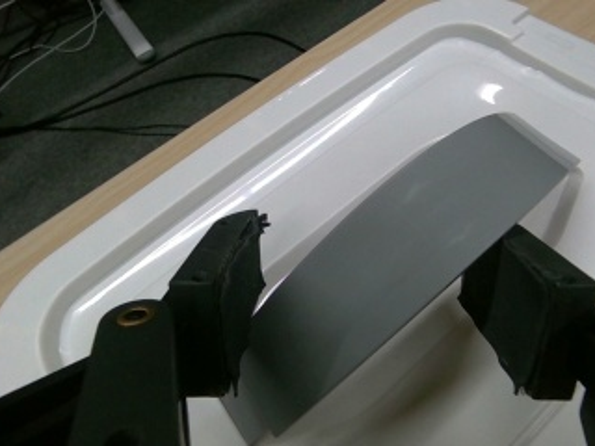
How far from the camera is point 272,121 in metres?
0.31

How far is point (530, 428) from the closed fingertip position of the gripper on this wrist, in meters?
0.16

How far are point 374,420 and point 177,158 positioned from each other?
252mm

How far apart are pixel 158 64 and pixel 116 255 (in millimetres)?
1419

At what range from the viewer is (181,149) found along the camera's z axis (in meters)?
0.35

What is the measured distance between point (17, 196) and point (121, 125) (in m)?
0.38

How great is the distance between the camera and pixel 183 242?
0.955 ft

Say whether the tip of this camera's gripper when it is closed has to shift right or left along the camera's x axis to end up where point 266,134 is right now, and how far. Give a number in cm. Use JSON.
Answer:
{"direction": "left", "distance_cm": 4.1}

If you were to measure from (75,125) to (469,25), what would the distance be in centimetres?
142.6

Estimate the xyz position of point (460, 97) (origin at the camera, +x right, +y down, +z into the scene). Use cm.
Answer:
(12.5, -9.7, 30.1)

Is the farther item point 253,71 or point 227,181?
point 253,71

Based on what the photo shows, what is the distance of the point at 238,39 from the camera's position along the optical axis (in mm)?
1498

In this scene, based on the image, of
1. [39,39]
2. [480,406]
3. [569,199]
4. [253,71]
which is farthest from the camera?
[39,39]

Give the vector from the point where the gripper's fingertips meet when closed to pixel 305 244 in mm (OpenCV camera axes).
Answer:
(-13, 7, 157)

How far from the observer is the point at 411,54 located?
328mm

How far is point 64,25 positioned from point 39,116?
54.9 centimetres

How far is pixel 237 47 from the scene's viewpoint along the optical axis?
1.47 m

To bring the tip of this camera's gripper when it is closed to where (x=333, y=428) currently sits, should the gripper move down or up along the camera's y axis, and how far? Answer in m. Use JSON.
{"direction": "down", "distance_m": 0.101}

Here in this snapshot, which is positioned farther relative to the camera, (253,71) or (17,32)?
(17,32)

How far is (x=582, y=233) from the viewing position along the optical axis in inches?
9.14

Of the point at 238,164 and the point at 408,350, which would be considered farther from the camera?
the point at 238,164

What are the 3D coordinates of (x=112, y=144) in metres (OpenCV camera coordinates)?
(-0.589, -0.253, 1.337)

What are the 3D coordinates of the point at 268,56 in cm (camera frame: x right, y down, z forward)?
(-9.8, -58.1, 141.7)

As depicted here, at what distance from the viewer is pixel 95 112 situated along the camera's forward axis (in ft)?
4.72

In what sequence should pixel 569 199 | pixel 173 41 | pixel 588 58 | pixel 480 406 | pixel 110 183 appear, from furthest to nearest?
1. pixel 173 41
2. pixel 110 183
3. pixel 588 58
4. pixel 569 199
5. pixel 480 406

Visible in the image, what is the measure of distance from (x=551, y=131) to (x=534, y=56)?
6.5cm

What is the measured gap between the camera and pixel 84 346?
26.9 centimetres
